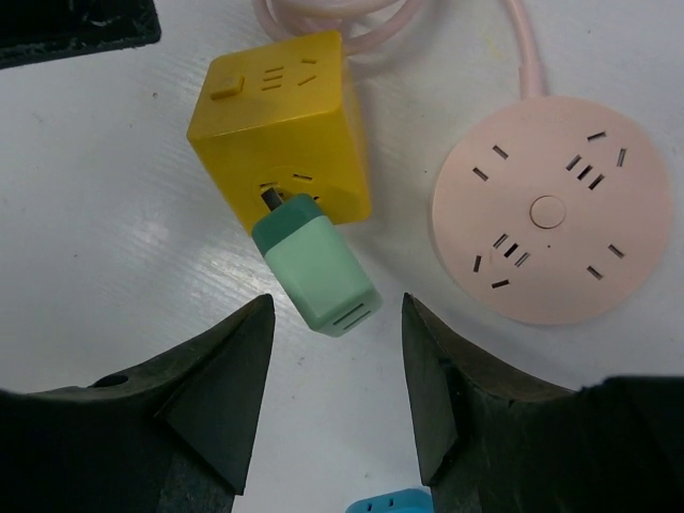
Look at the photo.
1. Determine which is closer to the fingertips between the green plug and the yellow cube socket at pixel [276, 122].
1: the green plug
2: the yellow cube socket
1
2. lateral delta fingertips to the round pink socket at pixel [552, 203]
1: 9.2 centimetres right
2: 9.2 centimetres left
1
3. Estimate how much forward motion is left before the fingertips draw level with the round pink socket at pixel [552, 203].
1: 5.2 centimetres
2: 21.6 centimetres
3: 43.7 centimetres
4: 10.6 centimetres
1
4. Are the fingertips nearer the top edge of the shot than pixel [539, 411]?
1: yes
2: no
1
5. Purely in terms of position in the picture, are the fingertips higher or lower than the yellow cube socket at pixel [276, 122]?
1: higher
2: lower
2
